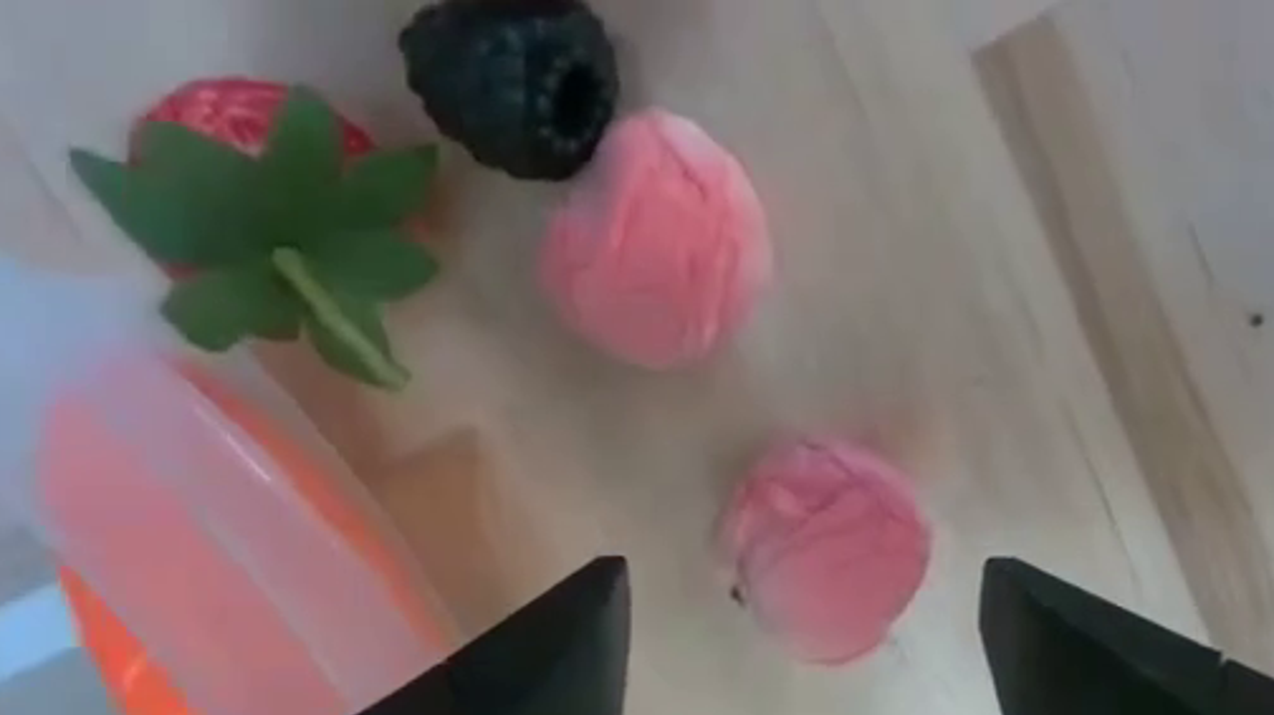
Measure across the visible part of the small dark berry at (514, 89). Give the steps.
True size ≈ 2.5 cm
Edge pixels: (413, 89), (618, 89)
Apparent size = 618 - 413 = 205 px
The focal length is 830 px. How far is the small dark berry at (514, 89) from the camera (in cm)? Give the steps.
Distance = focal length * true size / apparent size = 830 * 2.5 / 205 = 10.1 cm
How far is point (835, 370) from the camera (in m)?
0.12
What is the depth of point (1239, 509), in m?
0.12
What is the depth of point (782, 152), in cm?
11.2
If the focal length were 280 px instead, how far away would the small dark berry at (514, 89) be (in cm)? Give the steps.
Distance = focal length * true size / apparent size = 280 * 2.5 / 205 = 3.4 cm
